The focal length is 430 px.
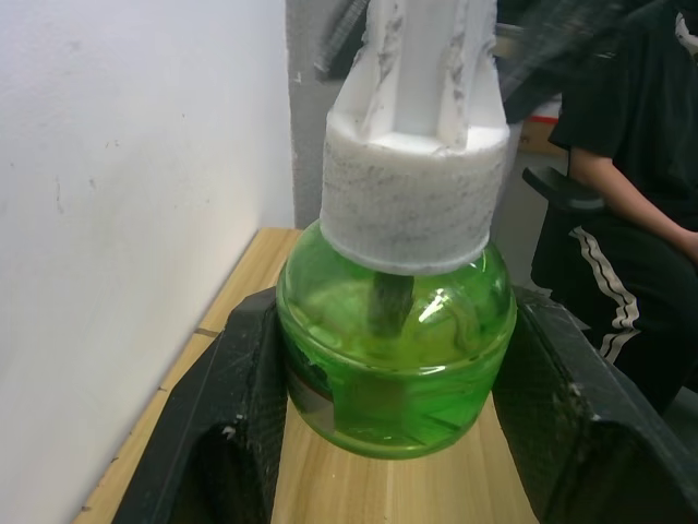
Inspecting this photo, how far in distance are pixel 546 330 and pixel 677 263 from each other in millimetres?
934

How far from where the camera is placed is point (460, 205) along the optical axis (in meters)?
0.06

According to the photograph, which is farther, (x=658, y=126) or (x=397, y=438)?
(x=658, y=126)

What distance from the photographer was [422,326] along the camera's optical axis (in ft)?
0.21

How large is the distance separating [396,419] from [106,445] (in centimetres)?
33.4

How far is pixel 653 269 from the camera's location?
79.5cm

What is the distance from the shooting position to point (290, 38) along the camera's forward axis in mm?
678

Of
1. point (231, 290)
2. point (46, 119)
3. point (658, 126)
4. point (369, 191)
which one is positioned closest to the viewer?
point (369, 191)

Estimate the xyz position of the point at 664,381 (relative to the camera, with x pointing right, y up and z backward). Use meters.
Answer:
(0.597, -0.226, -0.793)

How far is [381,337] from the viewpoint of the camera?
0.210 ft

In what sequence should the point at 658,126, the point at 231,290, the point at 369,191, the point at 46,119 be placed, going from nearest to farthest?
1. the point at 369,191
2. the point at 46,119
3. the point at 231,290
4. the point at 658,126

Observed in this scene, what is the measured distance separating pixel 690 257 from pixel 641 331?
0.18 metres

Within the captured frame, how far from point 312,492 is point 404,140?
0.30 m

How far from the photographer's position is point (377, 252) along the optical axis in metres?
0.06

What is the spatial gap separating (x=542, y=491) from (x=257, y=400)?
0.05 metres

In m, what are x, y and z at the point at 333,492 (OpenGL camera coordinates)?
(-0.009, -0.159, -0.294)

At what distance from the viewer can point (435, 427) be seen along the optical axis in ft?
0.24

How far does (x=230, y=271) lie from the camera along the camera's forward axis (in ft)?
1.81

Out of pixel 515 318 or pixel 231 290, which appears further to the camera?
pixel 231 290

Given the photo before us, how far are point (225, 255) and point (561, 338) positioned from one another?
0.50 m

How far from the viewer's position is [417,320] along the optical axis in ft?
0.21

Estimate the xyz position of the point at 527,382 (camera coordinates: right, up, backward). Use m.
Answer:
(0.029, -0.020, -0.070)
